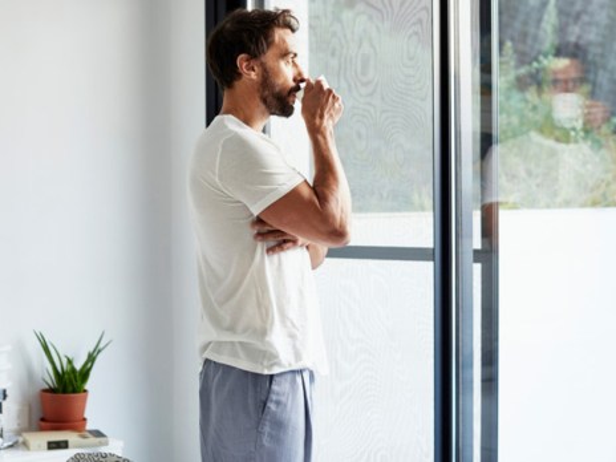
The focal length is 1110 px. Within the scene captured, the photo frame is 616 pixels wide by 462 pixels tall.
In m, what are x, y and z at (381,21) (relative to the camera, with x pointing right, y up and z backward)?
(0.20, 0.57, -3.02)

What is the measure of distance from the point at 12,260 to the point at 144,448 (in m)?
0.82

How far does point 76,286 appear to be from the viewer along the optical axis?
3413 mm

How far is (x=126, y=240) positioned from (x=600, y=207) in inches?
63.5

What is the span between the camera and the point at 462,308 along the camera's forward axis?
9.27 feet

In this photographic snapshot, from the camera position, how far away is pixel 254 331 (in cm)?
216

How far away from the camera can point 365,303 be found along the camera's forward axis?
3.07m

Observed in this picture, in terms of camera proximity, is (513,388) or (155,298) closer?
(513,388)

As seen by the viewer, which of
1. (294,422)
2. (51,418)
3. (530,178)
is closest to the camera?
(294,422)

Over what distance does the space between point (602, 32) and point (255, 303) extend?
40.6 inches

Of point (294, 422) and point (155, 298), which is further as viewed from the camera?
point (155, 298)

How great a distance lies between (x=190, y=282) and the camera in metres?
3.66

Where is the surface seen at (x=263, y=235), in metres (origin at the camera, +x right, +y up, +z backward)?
(-0.09, -0.01, -2.17)

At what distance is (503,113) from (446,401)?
748 millimetres

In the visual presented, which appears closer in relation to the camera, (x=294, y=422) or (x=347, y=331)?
(x=294, y=422)

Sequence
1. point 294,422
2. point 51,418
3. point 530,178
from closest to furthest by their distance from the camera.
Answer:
point 294,422 → point 530,178 → point 51,418

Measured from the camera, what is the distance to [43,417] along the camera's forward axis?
3.32 m

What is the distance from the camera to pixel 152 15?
363 centimetres

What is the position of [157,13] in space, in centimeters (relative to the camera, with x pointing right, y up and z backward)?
(-50, 72, -365)

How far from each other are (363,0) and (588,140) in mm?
842

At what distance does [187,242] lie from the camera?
12.0 feet

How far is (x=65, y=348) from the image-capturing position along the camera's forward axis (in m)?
3.40

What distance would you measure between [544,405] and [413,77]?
91cm
